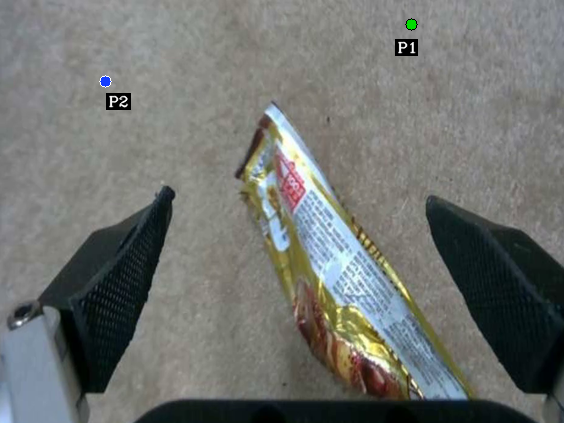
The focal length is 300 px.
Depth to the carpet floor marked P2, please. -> 239mm.
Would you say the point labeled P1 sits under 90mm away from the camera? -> No.
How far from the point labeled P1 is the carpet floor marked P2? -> 242mm.
